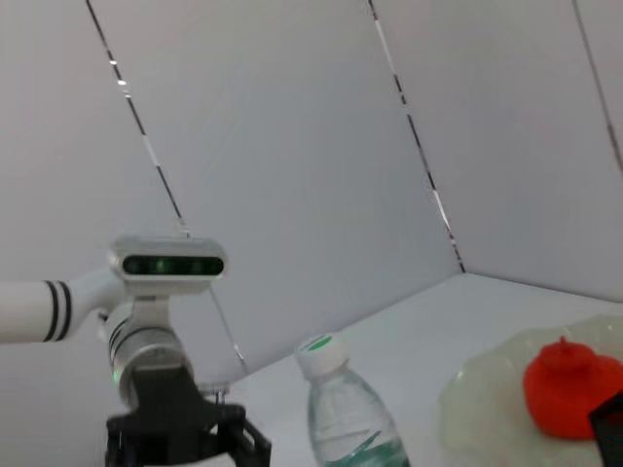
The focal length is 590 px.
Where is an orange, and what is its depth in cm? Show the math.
Pixel: (568, 387)
Edge pixels: (548, 434), (589, 347)
Apparent size = √((589 - 548)² + (434 - 347)²) = 96 px
Real size ≈ 8.0 cm
Distance = focal length × real size / apparent size = 590 × 8.0 / 96 = 49.2 cm
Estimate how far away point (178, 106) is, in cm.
87.4
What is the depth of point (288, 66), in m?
0.911
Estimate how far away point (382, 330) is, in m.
0.892
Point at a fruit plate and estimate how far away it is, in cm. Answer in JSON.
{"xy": [487, 413], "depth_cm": 52.4}
